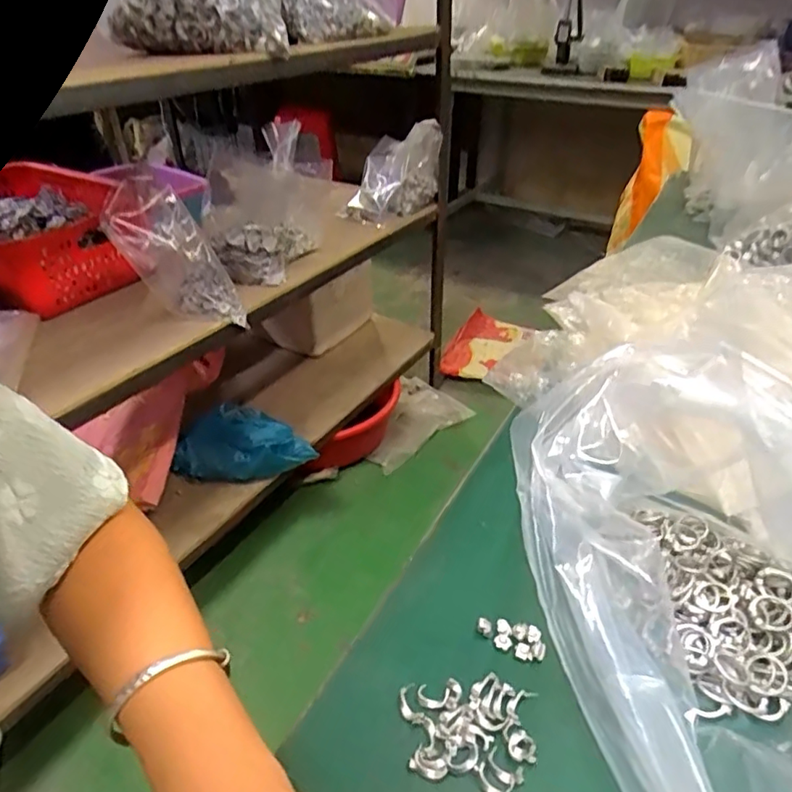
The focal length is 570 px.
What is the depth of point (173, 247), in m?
0.875
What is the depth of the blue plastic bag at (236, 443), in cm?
117.8
